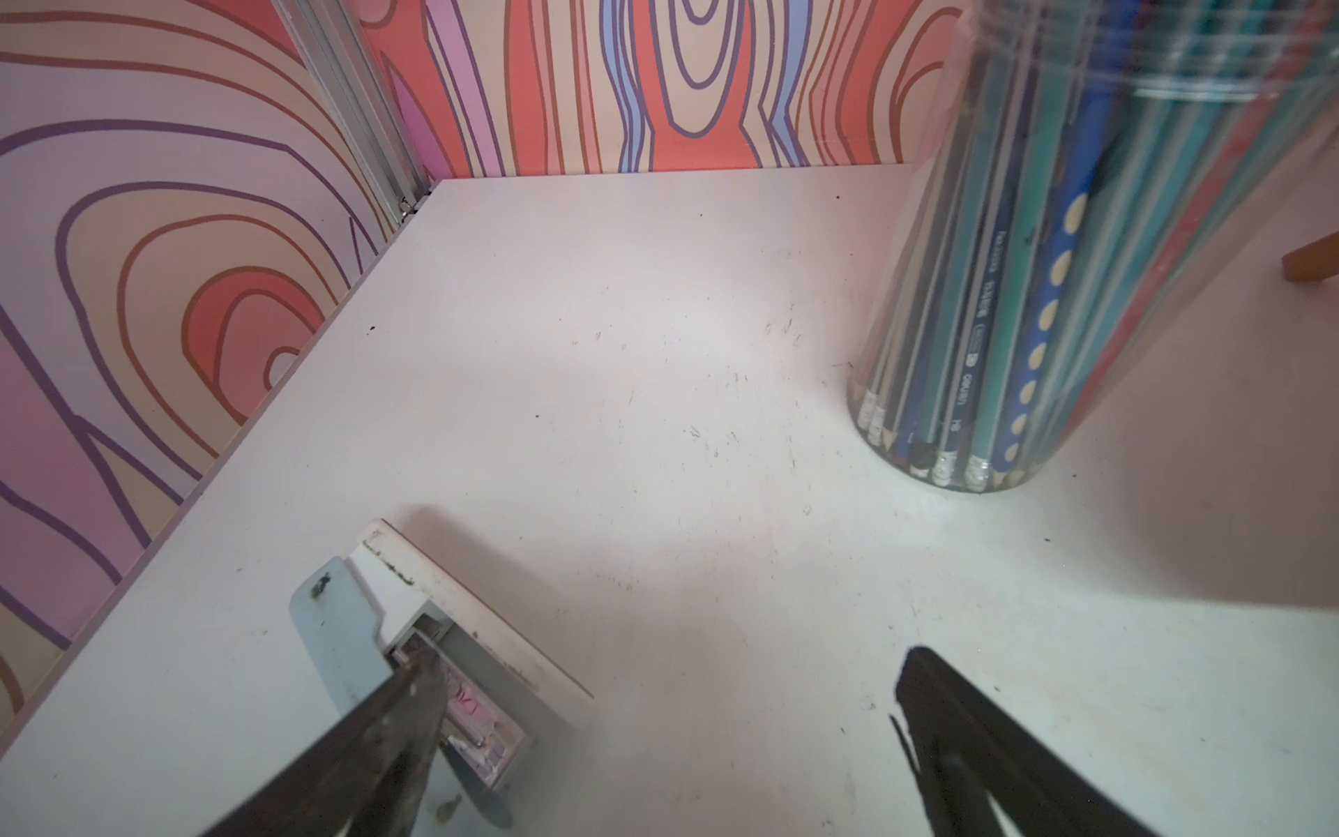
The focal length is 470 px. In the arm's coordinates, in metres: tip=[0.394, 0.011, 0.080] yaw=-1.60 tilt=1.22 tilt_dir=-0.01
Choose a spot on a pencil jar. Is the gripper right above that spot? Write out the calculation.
Pencil jar: at (1132, 126)
Where the gripper would land: (681, 743)
Gap right in the image ≈ 0.101 m
Gap up in the image ≈ 0.079 m
Image right, in the arm's axes = (cos(yaw), sin(yaw)) = (cos(-1.60), sin(-1.60)) = (-0.029, -1.000)
Image up, in the arm's axes = (-sin(yaw), cos(yaw)) = (1.000, -0.029)
Move = gap right * image right + gap up * image up = 0.101 * (-0.029, -1.000) + 0.079 * (1.000, -0.029) = (0.076, -0.103) m
New position = tip + move = (0.394, 0.011) + (0.076, -0.103) = (0.470, -0.092) m
Distance to move = sqrt(0.076^2 + (-0.103)^2) = 0.128 m
Lined up (within 0.02 m)? 0.128 >= 0.02, so no
